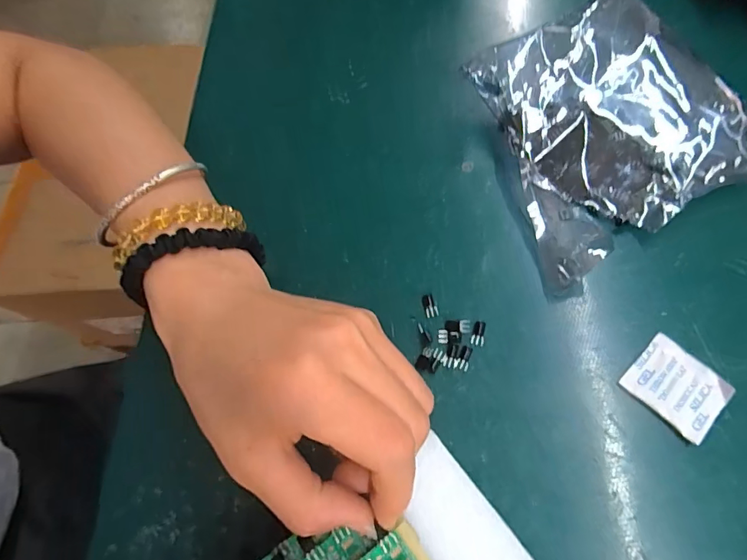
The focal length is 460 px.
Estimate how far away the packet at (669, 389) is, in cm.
21.7
